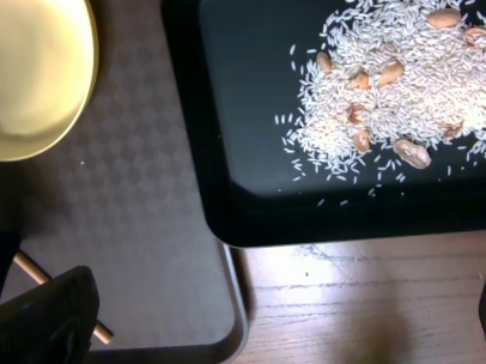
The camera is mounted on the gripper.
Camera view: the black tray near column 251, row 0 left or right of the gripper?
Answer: left
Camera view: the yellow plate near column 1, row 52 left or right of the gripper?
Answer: left
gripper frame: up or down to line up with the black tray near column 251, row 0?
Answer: up
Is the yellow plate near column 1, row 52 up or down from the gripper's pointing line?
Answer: up
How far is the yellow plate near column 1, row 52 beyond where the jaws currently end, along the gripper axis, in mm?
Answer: around 233 mm
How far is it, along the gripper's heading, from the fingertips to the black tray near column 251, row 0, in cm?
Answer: around 21.3 cm
